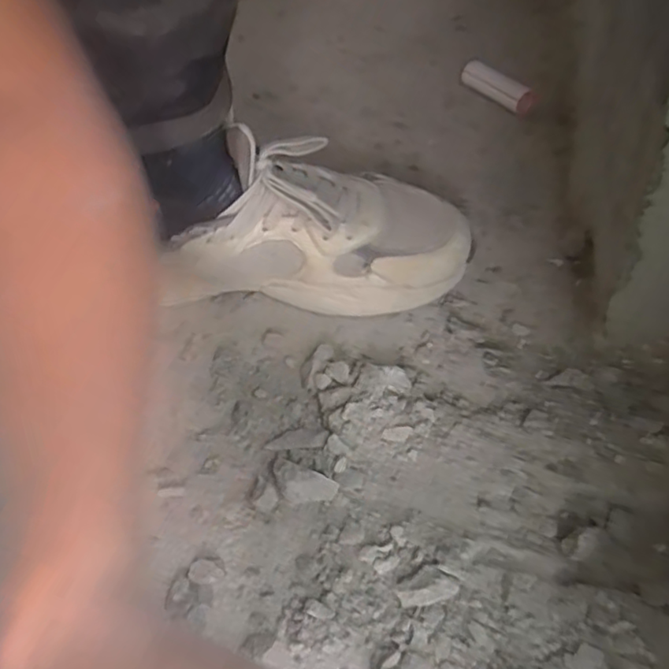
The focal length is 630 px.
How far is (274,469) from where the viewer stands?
1.253ft

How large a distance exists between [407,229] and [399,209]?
0.73 inches

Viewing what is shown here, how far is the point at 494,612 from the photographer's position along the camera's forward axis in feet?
1.059

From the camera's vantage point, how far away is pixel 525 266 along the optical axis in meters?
0.470

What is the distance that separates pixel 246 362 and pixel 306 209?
4.72 inches

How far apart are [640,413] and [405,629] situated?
0.188 meters

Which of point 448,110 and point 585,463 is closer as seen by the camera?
point 585,463

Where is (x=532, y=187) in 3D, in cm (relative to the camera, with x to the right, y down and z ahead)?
(16.8, -12.4, 51.7)

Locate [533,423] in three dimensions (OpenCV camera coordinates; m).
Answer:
(0.123, 0.054, 0.382)

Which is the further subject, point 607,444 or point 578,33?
point 578,33

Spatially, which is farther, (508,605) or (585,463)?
(585,463)

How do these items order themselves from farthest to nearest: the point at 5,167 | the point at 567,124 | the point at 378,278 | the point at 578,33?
the point at 578,33, the point at 567,124, the point at 378,278, the point at 5,167

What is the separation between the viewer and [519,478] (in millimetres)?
369

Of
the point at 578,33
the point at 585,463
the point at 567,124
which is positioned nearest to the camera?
the point at 585,463

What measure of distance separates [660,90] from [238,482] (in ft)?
1.023

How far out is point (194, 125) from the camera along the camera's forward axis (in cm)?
35.8

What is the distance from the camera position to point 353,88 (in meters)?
0.662

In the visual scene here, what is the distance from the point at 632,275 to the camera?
13.85 inches

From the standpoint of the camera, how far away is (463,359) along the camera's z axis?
0.426 m

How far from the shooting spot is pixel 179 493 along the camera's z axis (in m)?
0.387

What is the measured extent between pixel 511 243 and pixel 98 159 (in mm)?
330

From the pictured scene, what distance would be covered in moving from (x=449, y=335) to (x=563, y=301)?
0.290 ft

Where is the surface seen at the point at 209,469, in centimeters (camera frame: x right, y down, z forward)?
(-7.6, 8.3, 39.7)
